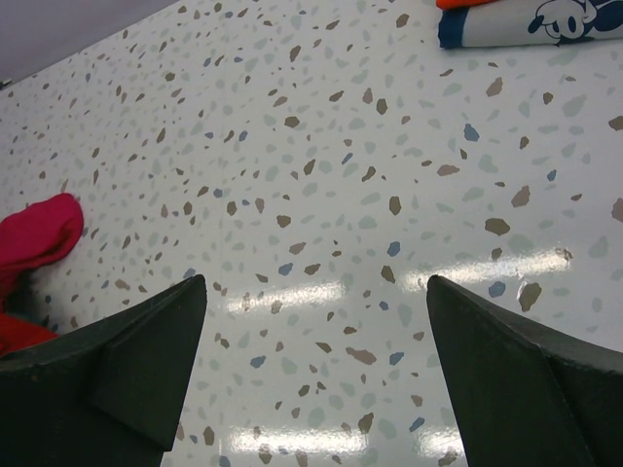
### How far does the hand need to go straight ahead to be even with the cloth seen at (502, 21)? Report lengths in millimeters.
310

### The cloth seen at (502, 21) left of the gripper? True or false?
False

